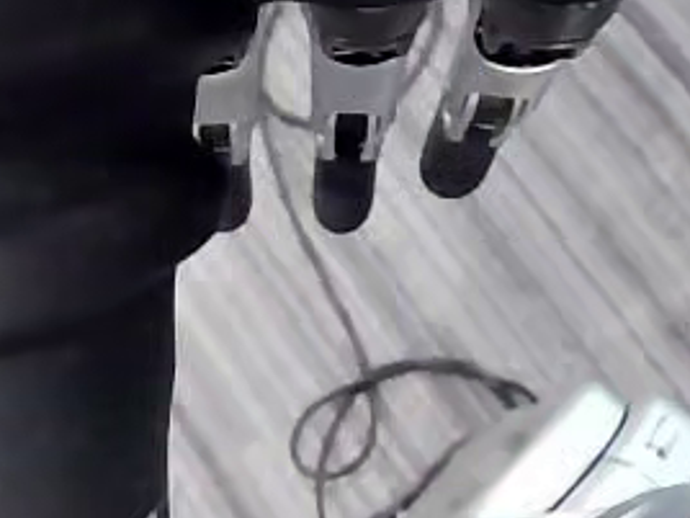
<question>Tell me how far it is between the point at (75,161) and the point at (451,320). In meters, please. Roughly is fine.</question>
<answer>0.57 metres</answer>
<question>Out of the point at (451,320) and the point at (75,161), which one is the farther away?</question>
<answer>the point at (451,320)</answer>
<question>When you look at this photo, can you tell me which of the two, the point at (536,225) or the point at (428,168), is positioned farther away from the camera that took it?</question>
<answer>the point at (536,225)</answer>
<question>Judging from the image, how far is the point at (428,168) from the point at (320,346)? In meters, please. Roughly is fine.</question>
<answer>0.43 metres</answer>
